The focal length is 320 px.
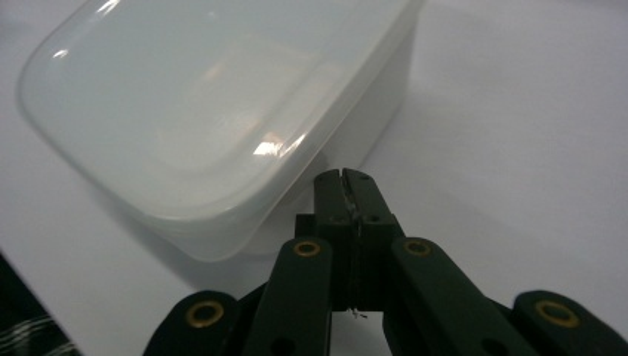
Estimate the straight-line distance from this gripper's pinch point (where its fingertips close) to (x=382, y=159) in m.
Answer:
0.04

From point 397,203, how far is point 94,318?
0.14 meters

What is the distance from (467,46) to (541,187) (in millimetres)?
77

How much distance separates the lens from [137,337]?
137 mm

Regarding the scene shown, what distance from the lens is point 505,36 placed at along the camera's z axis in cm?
15.8

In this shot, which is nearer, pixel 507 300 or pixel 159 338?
pixel 159 338

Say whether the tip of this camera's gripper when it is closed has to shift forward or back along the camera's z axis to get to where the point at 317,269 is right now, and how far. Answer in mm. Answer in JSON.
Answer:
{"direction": "back", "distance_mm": 45}

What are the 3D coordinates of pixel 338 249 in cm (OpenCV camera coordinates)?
(0.6, 1.8, 8.1)

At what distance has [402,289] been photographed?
0.07 m

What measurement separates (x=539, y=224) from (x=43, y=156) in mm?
252

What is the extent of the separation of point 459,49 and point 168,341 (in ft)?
0.56

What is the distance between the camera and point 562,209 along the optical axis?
124 mm

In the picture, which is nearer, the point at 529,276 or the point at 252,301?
the point at 252,301

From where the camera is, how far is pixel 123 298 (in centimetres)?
14.4

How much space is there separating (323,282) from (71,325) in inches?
5.67

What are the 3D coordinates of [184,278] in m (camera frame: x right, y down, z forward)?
(-0.057, 0.045, 0.143)

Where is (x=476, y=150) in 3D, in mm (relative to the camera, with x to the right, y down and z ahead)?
(70, -12, 139)

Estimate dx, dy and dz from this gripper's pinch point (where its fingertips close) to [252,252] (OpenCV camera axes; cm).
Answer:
(-3.4, 2.4, 2.0)

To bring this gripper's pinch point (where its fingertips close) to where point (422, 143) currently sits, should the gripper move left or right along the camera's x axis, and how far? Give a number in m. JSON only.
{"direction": "right", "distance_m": 0.040}

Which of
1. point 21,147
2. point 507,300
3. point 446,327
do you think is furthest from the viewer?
point 21,147

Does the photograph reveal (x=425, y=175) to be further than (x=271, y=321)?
Yes

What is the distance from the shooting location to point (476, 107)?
14.6cm

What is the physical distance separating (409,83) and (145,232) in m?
0.15

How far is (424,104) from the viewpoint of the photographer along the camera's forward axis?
15.1 centimetres

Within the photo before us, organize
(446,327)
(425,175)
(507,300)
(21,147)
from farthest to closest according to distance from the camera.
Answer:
(21,147)
(425,175)
(507,300)
(446,327)

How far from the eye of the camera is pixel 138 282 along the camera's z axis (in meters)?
0.15

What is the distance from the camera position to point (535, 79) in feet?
0.48
